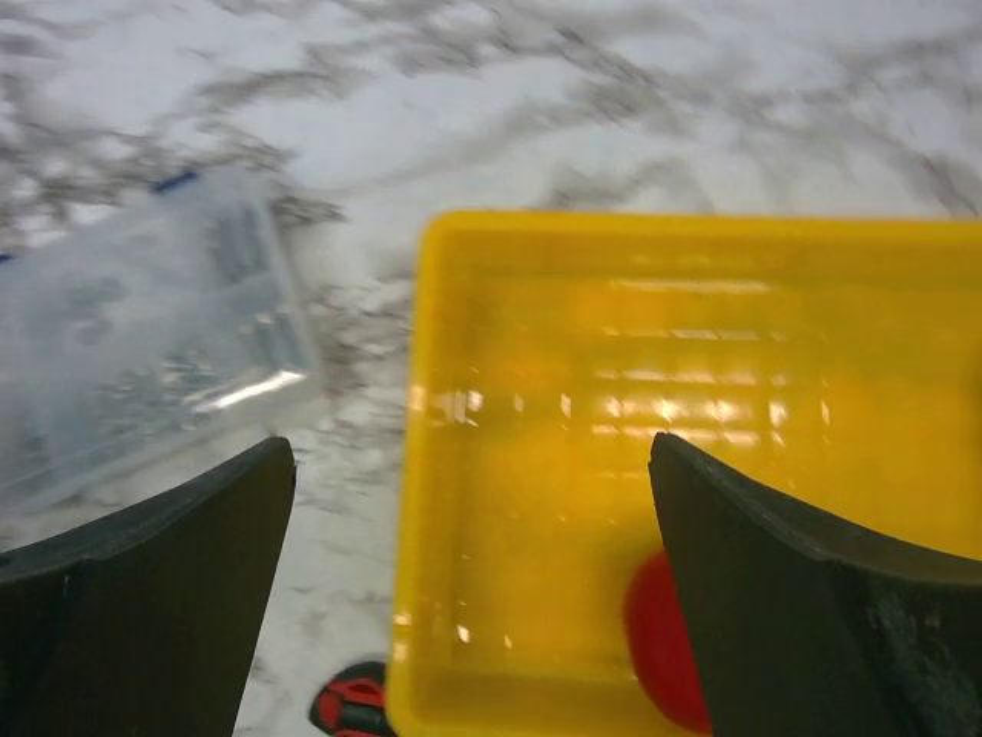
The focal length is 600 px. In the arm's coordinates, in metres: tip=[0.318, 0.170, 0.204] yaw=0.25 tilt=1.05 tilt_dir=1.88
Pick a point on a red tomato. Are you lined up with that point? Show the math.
Red tomato: at (660, 648)
Spot straight below the gripper: (522, 466)
Gap right in the image ≈ 0.061 m
Gap up in the image ≈ -0.079 m
Image right, in the arm's axes = (cos(yaw), sin(yaw)) = (cos(0.25), sin(0.25)) = (0.969, 0.247)
Image up, in the arm's axes = (-sin(yaw), cos(yaw)) = (-0.247, 0.969)
Move = gap right × image right + gap up × image up = 0.061 × (0.969, 0.247) + (-0.079) × (-0.247, 0.969) = (0.079, -0.061) m
Target = tip + move = (0.318, 0.170) + (0.079, -0.061) = (0.397, 0.109) m
Length of the move = √(0.079² + (-0.061)²) = 0.100 m
Lined up (within 0.02 m)? 0.100 ≥ 0.02, so no
